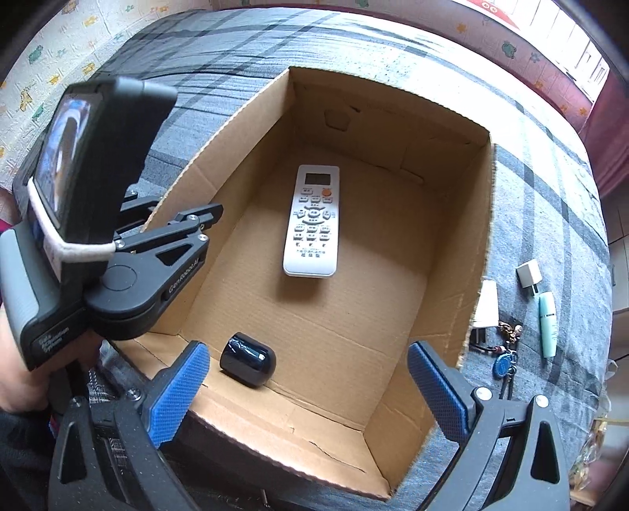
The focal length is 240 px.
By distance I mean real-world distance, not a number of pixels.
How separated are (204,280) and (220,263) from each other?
0.084ft

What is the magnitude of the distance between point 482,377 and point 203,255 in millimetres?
289

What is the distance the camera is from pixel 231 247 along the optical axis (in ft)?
0.818

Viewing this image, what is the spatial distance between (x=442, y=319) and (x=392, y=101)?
20.2cm

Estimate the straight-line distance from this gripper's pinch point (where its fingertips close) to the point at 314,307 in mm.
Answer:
98

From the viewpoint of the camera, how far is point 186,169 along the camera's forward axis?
149 millimetres

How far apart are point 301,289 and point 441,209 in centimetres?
18.8

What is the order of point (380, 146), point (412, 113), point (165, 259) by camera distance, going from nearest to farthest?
point (165, 259) → point (412, 113) → point (380, 146)

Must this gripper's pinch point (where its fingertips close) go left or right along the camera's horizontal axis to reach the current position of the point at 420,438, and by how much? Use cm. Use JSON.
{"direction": "right", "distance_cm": 6.1}

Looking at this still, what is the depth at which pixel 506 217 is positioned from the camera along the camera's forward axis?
249mm

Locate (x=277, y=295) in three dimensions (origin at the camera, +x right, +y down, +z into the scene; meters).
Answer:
(-0.032, 0.022, 0.233)

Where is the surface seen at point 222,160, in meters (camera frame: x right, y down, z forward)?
(-0.072, -0.093, 0.175)

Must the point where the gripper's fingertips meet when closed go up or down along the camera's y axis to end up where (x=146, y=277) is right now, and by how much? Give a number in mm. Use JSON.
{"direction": "up", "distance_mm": 34}

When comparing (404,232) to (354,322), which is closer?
(354,322)

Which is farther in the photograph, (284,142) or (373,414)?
(284,142)

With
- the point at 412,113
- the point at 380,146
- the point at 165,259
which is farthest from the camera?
the point at 380,146

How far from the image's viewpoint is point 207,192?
0.579 feet

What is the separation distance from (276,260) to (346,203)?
0.099 metres

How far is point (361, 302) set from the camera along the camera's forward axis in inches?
8.93

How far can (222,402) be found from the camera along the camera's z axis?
12.8 cm

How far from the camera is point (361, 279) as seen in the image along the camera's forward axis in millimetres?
233

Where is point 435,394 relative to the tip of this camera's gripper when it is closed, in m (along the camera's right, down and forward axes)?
(0.048, 0.012, -0.052)

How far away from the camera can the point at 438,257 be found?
222mm

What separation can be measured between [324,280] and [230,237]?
0.366 feet

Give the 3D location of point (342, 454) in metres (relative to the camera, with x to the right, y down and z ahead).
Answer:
(0.021, 0.120, 0.126)

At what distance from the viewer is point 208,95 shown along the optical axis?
0.340 metres
